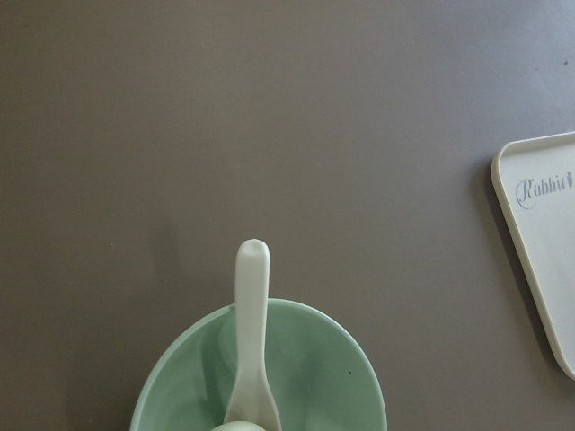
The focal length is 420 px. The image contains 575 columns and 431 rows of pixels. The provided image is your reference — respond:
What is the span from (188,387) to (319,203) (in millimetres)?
155

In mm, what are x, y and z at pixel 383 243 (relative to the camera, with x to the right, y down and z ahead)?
(74, 20, 324)

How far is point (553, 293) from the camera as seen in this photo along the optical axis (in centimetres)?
37.3

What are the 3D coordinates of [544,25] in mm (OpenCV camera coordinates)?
(295, -221, 477)

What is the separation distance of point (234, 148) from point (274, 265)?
0.088 metres

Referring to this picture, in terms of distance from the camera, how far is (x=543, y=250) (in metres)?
0.382

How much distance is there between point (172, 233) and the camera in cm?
26.8

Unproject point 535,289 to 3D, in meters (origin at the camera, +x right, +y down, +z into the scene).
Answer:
(0.211, 0.061, 0.355)

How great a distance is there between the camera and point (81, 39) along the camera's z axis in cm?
27.7

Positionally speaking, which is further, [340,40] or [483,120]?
[483,120]

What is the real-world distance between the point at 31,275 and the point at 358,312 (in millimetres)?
210

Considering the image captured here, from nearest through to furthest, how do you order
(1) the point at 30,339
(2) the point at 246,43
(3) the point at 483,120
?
1. (1) the point at 30,339
2. (2) the point at 246,43
3. (3) the point at 483,120

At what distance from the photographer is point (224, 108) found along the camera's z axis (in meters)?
0.303

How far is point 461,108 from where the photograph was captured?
0.393 meters

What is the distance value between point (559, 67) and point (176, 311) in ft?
1.586

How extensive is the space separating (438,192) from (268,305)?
0.668 feet

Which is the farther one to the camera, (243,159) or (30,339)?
(243,159)

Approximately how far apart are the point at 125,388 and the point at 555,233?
389 mm

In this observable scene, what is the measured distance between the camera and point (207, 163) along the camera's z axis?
0.945 ft

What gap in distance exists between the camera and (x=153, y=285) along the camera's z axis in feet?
0.843

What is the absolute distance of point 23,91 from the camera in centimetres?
25.6

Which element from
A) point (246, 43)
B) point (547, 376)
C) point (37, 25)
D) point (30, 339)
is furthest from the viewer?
point (547, 376)
